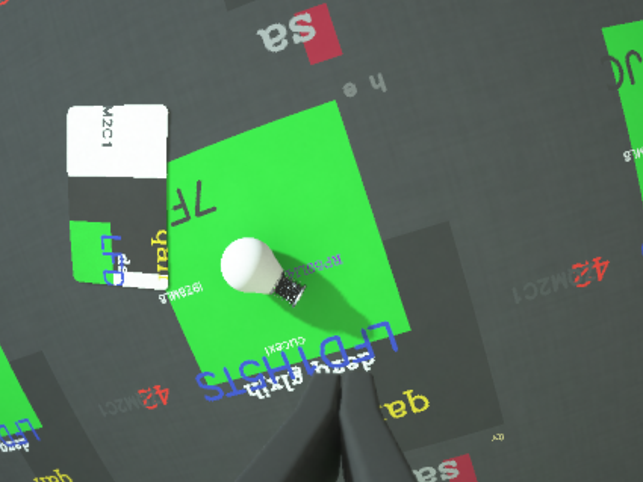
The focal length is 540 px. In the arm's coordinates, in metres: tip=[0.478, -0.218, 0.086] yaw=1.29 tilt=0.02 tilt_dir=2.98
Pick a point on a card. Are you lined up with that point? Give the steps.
Card: pixel (118, 195)
Spot straight below the gripper: (364, 269)
Offset right in the image ≈ -0.114 m
Offset up in the image ≈ 0.036 m
Image right, in the arm's axes = (cos(yaw), sin(yaw)) = (cos(1.29), sin(1.29)) = (0.277, 0.961)
Image up, in the arm's axes = (-sin(yaw), cos(yaw)) = (-0.961, 0.277)
Move = offset right × image right + offset up × image up = -0.114 × (0.277, 0.961) + 0.036 × (-0.961, 0.277) = (-0.066, -0.100) m
New position = tip + move = (0.478, -0.218) + (-0.066, -0.100) = (0.412, -0.318) m
Distance to move = √((-0.066)² + (-0.100)²) = 0.120 m
Lined up (within 0.02 m)? 0.120 ≥ 0.02, so no
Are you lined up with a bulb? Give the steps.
Bulb: pixel (257, 271)
Spot straight below the gripper: (364, 269)
Offset right in the image ≈ -0.042 m
Offset up in the image ≈ 0.006 m
Image right, in the arm's axes = (cos(yaw), sin(yaw)) = (cos(1.29), sin(1.29)) = (0.277, 0.961)
Image up, in the arm's axes = (-sin(yaw), cos(yaw)) = (-0.961, 0.277)
Move = offset right × image right + offset up × image up = -0.042 × (0.277, 0.961) + 0.006 × (-0.961, 0.277) = (-0.017, -0.039) m
New position = tip + move = (0.478, -0.218) + (-0.017, -0.039) = (0.461, -0.257) m
Distance to move = √((-0.017)² + (-0.039)²) = 0.043 m
Lined up (within 0.02 m)? 0.043 ≥ 0.02, so no
